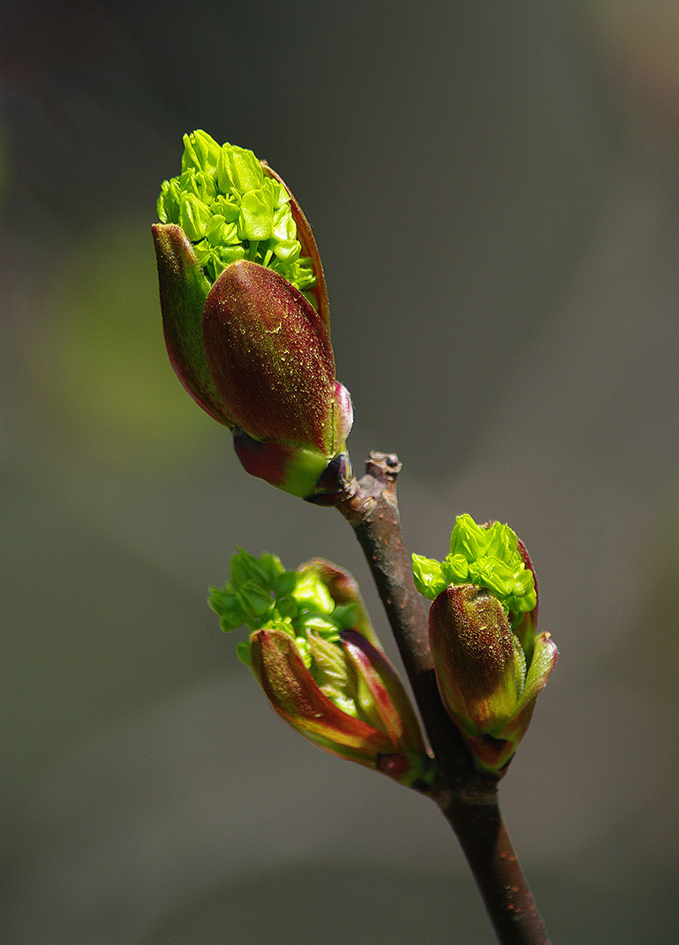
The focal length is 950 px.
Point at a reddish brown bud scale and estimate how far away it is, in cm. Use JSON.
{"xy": [269, 356], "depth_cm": 4.3}
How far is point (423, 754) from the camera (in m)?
0.05
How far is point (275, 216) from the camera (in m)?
0.04
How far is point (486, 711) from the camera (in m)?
0.04
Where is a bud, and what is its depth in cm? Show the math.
Pixel: (252, 319)
Endpoints: (194, 134), (313, 500)
Span in pixels = √((313 − 194)² + (500 − 134)²) = 385 px
True span ≈ 1.8 cm
Distance from the camera = focal length × true span ÷ span in pixels = 950 × 1.8 ÷ 385 = 4.4 cm
